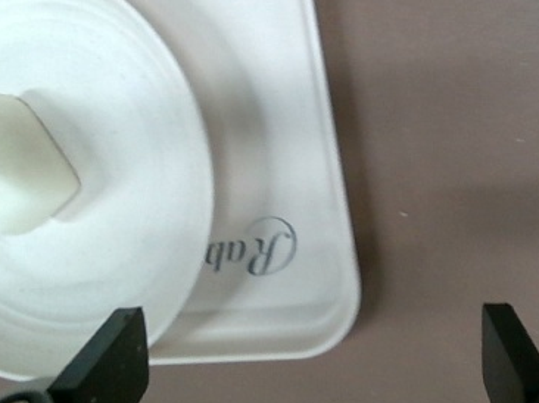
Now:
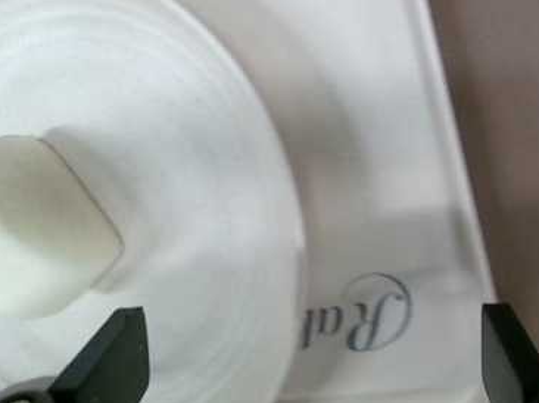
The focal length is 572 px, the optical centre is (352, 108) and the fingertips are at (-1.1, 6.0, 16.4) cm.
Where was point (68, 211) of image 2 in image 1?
[38, 154]
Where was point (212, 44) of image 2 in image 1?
[153, 37]
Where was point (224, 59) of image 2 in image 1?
[162, 49]
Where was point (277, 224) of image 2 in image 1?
[198, 175]
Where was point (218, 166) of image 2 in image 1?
[157, 128]
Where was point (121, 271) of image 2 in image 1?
[77, 205]
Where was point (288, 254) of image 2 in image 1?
[204, 200]
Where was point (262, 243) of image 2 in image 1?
[187, 189]
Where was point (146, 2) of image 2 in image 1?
out of view
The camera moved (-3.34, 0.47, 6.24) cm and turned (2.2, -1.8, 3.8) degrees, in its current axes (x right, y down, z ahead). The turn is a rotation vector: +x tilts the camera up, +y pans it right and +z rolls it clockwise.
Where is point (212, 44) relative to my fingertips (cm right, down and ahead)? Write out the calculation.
In image 1: (153, 37)
Lens distortion: small
Corrected for the turn = (153, 37) rotated by (-2.2, 1.8, -3.8) degrees = (170, 72)
Disparity in x = 170 - 212 = -42 px
Pixels from centre = 170 - 352 = -182 px
Depth = (focal length * move right - pixels from centre * move ahead) / disparity = (572 * (-3.34) - (-182) * 6.24) / (-42) = (-1910.48 - (-1135.68)) / (-42) = -774.8 / (-42) = 18.4 cm
Right of the camera = (x - centre x) * depth / focal length = (212 - 352) * 18.4 / 572 = -4.5 cm
Down from the camera = (y - centre y) * depth / focal length = (44 - 108) * 18.4 / 572 = -2.1 cm
Offset = (right, down, depth) - fingertips = (-4.5, -2.1, 18.4) - (-1.1, 6.0, 16.4) = (-3.4, -8.1, 2.0) cm
Would the fingertips close on that exact spot? no
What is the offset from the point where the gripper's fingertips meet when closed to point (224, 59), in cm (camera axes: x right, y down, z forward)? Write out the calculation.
In image 1: (162, 49)
Lens distortion: small
Corrected for the turn = (162, 49) rotated by (-2.2, 1.8, -3.8) degrees = (180, 84)
Disparity in x = 180 - 224 = -44 px
Pixels from centre = 180 - 352 = -172 px
Depth = (focal length * move right - pixels from centre * move ahead) / disparity = (572 * (-3.34) - (-172) * 6.24) / (-44) = (-1910.48 - (-1073.28)) / (-44) = -837.2 / (-44) = 19.0 cm
Right of the camera = (x - centre x) * depth / focal length = (224 - 352) * 19.0 / 572 = -4.3 cm
Down from the camera = (y - centre y) * depth / focal length = (59 - 108) * 19.0 / 572 = -1.6 cm
Offset = (right, down, depth) - fingertips = (-4.3, -1.6, 19.0) - (-1.1, 6.0, 16.4) = (-3.2, -7.6, 2.6) cm
Would the fingertips close on that exact spot? no
